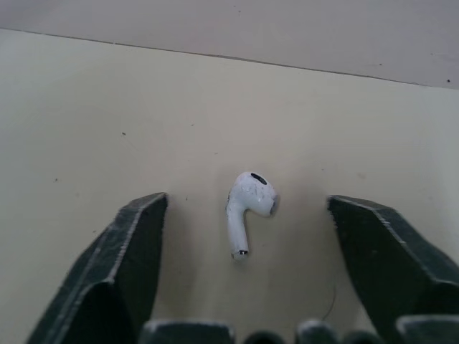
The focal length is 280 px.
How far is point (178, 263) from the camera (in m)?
0.095
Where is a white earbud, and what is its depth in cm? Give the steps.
Pixel: (249, 202)
Endpoints: (228, 237), (265, 179)
Size in the image = sqrt((265 - 228)**2 + (237 - 179)**2) = 69 px
Physical size ~ 2.4 cm
Distance from the camera = focal length * physical size / size in the image = 280 * 2.4 / 69 = 9.7 cm
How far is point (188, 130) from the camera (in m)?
0.120
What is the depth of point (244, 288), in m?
0.091
